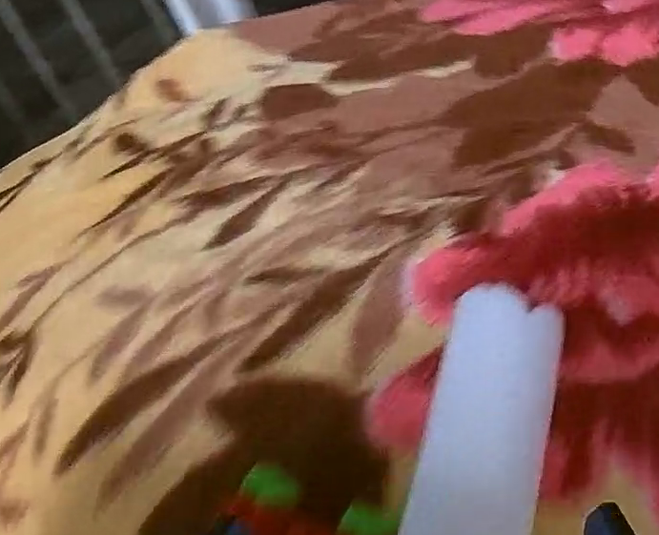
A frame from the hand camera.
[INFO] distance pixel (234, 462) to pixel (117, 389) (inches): 3.4
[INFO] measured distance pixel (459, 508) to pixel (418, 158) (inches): 7.6
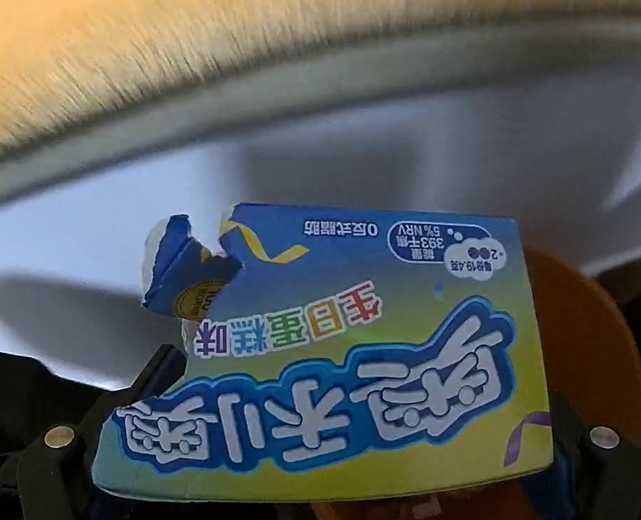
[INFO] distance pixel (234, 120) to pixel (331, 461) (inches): 4.4
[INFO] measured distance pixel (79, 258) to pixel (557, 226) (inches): 13.7
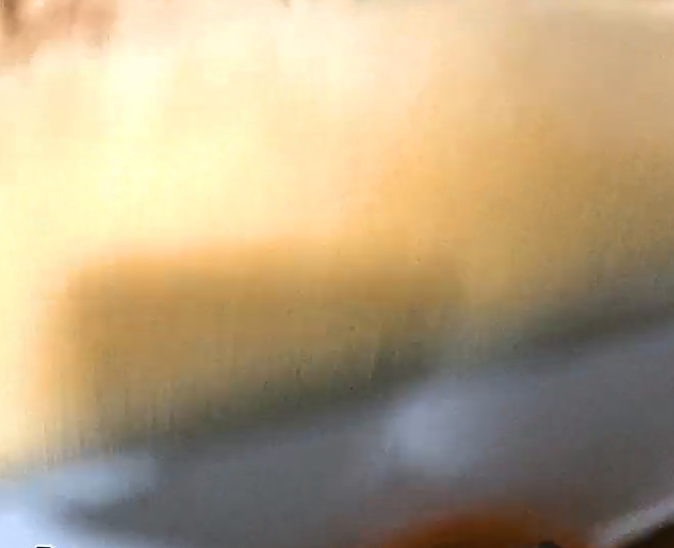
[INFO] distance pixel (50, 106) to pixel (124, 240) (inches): 2.6
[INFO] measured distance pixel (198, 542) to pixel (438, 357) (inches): 6.1
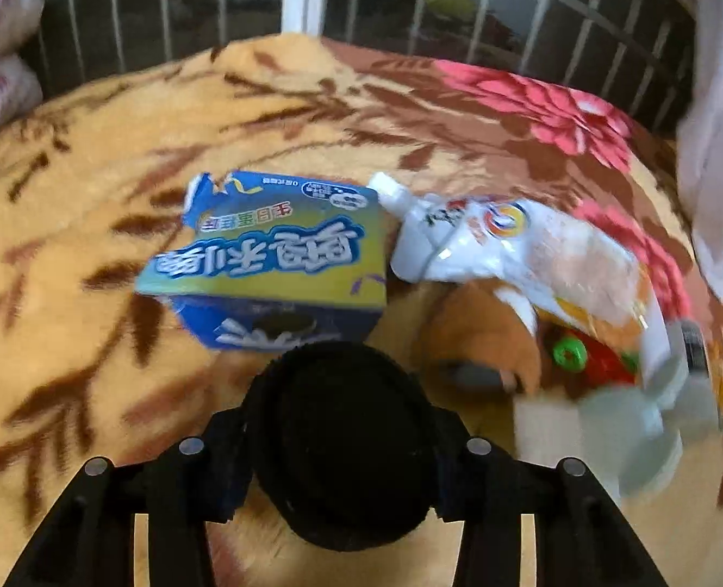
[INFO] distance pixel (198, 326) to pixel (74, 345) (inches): 2.8
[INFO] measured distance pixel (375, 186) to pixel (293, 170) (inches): 2.6
